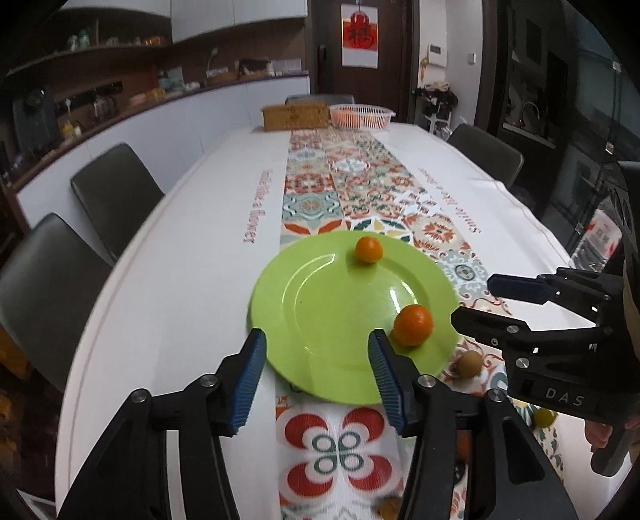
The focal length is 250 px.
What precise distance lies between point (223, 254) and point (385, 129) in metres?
0.863

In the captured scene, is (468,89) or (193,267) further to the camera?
(468,89)

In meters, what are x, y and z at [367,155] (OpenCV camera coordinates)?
(0.135, -0.315, 0.601)

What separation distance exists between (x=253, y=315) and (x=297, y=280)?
0.227 ft

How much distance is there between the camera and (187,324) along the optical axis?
9.83 inches

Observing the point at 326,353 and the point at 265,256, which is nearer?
the point at 326,353

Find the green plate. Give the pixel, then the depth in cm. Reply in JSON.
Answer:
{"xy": [320, 303], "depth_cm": 26.0}

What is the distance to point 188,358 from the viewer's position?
0.220 meters

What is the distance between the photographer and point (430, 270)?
27.2 centimetres

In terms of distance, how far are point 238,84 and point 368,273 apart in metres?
1.842

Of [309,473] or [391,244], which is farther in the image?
[391,244]

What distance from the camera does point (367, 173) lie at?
20.05 inches

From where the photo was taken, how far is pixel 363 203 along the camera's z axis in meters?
0.417

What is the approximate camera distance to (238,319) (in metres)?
0.255

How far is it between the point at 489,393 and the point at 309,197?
0.416 metres

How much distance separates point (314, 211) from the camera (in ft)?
1.314

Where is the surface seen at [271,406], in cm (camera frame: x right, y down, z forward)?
(-4.0, 11.7, 19.0)

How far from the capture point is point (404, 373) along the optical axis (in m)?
0.082
